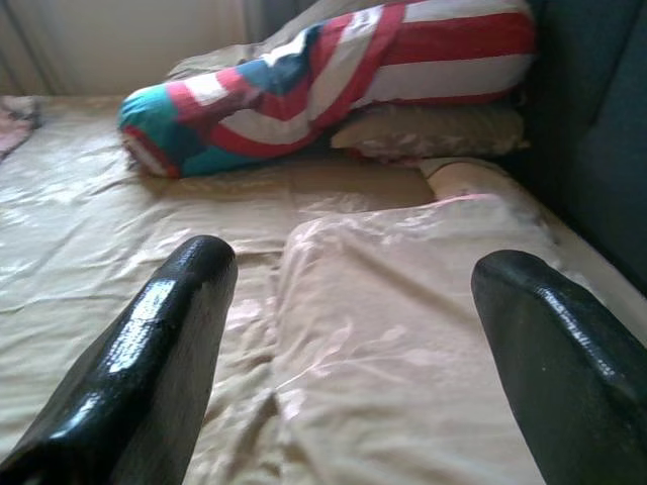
### Can you tell how far the point at (18, 161) is from the camera?
~92.7 cm

### Can you tell how far the point at (245, 200) is from the camera?
~81.9 cm

### Can you tell how far the point at (393, 405) is from the camera?
~35.9 cm

### Can you tell how far the point at (536, 337) is from the camera?
~7.5 cm

### Can you tell how far the point at (625, 92) is from the camera?
~61.8 cm

### Can you tell how far the point at (559, 230) is from the camera?
~75.2 cm

### Give me the range from the camera to the point at (283, 439).
~37.4 cm

### What distance is there between the point at (283, 439) and the point at (559, 230)?
~62.9 cm

